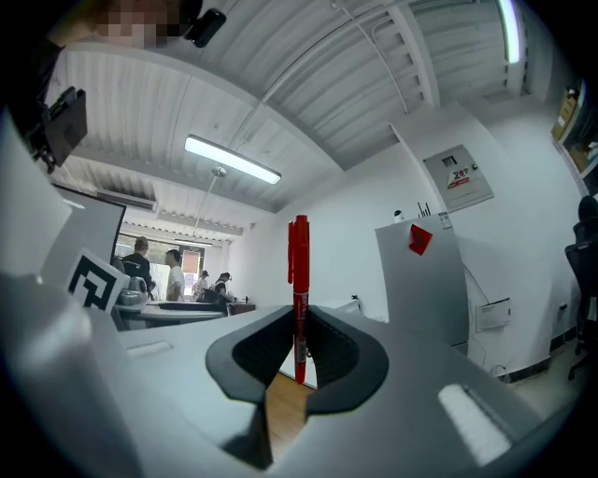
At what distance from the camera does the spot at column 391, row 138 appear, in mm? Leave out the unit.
1430
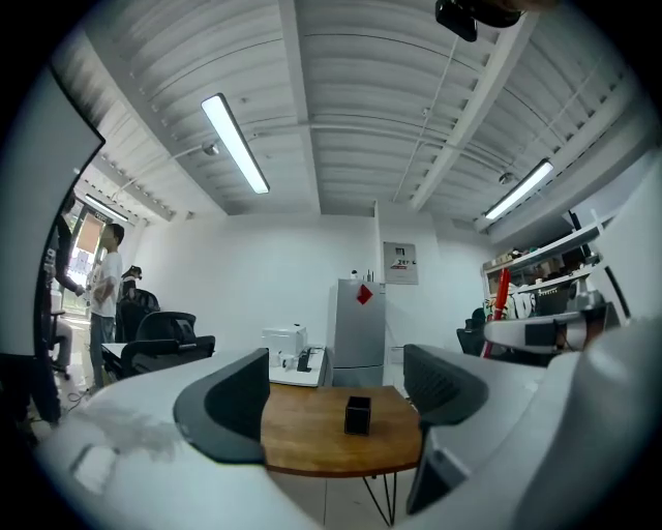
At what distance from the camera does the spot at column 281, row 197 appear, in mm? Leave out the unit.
2246
